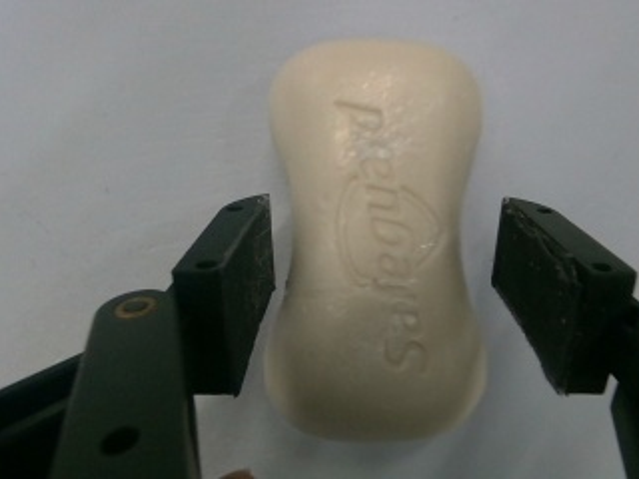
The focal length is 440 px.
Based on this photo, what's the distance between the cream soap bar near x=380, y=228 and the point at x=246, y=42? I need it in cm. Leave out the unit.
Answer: 7.3
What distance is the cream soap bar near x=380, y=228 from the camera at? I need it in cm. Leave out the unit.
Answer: 9.1
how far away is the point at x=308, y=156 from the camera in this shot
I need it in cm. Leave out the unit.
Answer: 9.5
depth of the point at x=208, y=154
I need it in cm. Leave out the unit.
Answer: 12.5
